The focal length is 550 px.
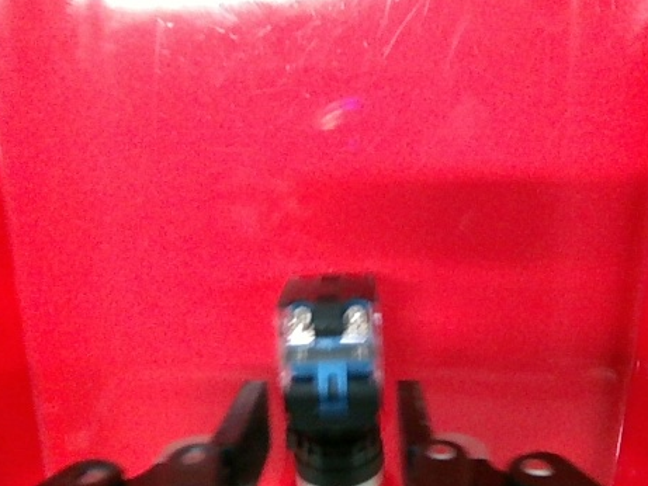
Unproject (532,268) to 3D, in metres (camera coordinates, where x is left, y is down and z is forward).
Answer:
(-0.071, 0.009, 0.182)

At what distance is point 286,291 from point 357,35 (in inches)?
3.20

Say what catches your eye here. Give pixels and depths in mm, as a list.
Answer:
- red-capped push-button switch (329,372): 143 mm

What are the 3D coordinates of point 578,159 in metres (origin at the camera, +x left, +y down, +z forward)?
(-0.083, -0.027, 0.171)

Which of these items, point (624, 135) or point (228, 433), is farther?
point (624, 135)

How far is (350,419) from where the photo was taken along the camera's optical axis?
14.4cm

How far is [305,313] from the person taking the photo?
14.5 cm

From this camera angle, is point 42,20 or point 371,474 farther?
point 42,20

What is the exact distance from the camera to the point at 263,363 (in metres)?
0.199

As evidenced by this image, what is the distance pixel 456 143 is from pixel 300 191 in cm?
5.3

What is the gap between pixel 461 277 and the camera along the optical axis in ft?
0.605

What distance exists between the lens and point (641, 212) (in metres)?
0.173

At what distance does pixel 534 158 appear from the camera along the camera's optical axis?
0.172 metres

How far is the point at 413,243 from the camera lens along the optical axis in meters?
0.183

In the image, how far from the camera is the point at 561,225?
177 mm

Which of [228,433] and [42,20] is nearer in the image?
[228,433]

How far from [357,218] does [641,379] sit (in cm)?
11.5
